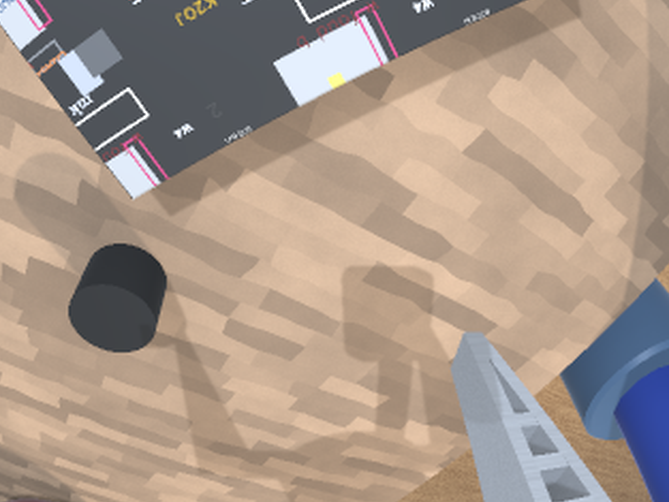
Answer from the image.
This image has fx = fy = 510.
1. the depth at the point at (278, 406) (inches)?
It's roughly 9.9in from the lens.
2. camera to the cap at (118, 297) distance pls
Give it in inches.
6.7in.
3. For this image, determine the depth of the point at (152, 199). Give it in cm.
It's roughly 17.8cm from the lens.
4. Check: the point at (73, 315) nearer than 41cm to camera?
Yes
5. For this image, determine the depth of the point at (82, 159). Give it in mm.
The camera is 165mm from the point at (82, 159).
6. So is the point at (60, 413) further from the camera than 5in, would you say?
Yes
